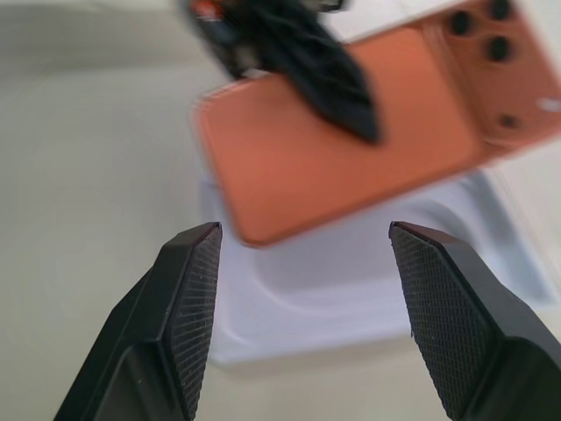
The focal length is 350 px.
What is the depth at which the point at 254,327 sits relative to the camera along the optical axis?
165 mm

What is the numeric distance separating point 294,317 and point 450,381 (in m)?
0.11

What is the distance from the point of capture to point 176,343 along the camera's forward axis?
2.43 inches

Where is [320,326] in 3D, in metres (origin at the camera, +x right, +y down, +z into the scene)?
(0.022, 0.057, 0.170)

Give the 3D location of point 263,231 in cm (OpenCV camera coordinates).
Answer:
(-0.5, 0.9, 14.3)

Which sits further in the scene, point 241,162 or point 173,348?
point 241,162

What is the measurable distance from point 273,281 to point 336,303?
0.110ft

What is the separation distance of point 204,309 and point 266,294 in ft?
0.32

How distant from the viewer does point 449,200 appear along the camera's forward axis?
0.741 ft

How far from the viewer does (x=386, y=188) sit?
14.8 centimetres

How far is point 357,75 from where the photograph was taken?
0.481 ft

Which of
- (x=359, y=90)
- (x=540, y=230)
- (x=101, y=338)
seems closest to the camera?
(x=101, y=338)

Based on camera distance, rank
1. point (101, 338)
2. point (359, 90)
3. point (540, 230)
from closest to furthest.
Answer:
point (101, 338), point (359, 90), point (540, 230)

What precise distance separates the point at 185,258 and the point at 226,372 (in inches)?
3.90

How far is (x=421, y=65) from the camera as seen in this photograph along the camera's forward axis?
0.16 meters

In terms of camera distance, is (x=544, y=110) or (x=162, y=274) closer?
(x=162, y=274)

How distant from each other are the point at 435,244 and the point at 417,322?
0.02 metres

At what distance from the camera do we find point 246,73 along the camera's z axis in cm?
16.6

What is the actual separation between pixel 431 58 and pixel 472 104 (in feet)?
0.10

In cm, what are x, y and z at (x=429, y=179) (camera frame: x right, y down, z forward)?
(6.7, -1.4, 15.1)

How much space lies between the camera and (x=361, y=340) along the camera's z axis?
0.17m

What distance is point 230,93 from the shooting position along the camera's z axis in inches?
6.20

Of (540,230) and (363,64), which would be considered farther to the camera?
(540,230)
